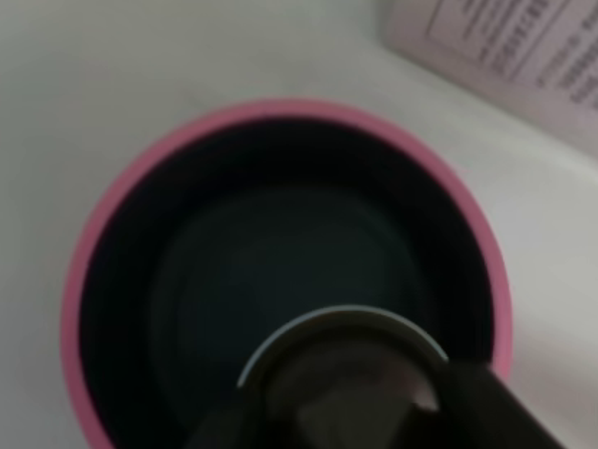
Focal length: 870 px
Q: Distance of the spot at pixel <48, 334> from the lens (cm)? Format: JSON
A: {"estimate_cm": 21.2}
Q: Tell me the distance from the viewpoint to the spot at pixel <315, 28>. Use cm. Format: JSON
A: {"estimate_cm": 22.6}
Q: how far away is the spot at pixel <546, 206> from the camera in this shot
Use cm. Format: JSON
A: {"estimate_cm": 21.8}
